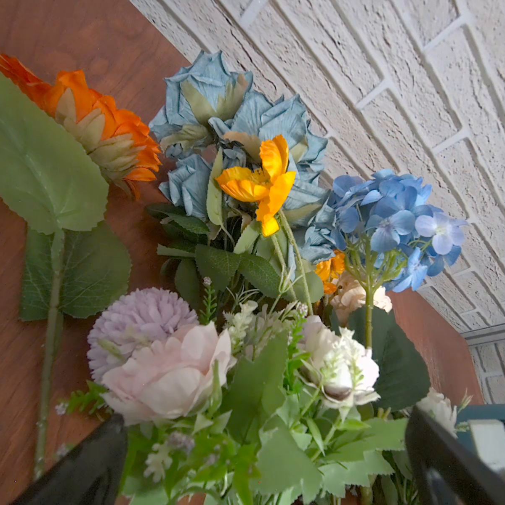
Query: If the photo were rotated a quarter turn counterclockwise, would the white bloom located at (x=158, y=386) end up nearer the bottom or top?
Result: bottom
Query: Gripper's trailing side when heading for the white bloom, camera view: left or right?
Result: right
